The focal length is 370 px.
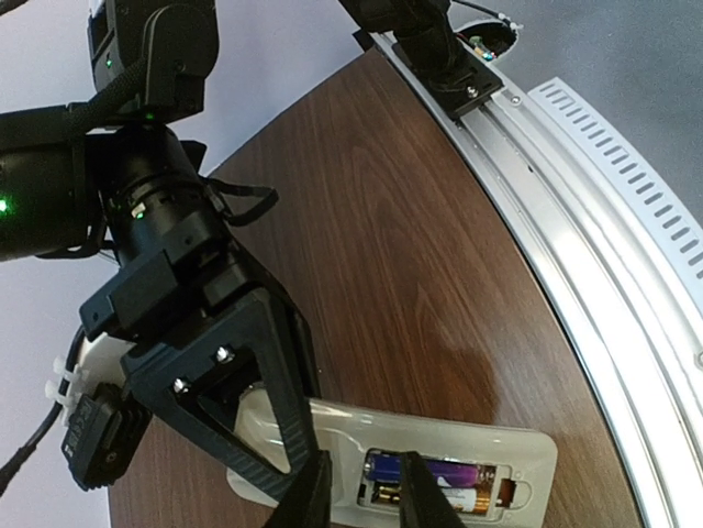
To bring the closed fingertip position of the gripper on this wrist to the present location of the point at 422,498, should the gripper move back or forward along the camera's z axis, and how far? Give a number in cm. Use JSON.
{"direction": "back", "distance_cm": 2.6}

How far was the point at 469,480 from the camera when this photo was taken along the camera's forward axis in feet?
0.389

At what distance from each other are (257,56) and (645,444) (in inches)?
25.73

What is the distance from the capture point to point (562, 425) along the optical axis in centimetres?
20.1

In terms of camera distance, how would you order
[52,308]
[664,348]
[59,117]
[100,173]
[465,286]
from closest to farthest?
[59,117] → [100,173] → [664,348] → [465,286] → [52,308]

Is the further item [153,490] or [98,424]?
[153,490]

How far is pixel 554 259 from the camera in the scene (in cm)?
24.6

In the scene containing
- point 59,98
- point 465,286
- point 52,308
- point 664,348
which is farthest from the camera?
point 52,308

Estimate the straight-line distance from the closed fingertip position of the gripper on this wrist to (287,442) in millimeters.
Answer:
38

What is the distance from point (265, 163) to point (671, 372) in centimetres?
52.6

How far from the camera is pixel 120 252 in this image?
0.144 m

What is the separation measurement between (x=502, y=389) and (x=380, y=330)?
0.368 ft

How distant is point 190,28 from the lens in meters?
0.133

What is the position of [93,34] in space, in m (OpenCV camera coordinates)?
(-0.149, -0.134, 0.138)

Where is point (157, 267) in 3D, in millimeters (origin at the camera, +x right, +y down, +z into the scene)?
(-66, -2, 108)

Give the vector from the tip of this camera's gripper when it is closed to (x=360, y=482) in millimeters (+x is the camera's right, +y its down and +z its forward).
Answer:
(-1, 23, 29)

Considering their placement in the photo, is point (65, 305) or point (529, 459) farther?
point (65, 305)

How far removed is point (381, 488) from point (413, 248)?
0.224m

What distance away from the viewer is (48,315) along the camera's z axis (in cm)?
55.8

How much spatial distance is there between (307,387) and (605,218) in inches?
9.36

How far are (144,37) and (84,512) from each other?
0.713m

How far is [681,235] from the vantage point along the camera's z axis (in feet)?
0.633

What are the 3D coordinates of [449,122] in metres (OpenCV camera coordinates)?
(0.091, -0.155, 0.348)

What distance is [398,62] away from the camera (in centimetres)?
43.9

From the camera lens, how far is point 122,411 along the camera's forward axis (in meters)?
0.133

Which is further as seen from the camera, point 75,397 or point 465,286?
point 465,286

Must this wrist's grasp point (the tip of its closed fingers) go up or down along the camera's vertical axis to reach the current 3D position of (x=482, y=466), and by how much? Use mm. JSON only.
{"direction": "down", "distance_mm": 18}
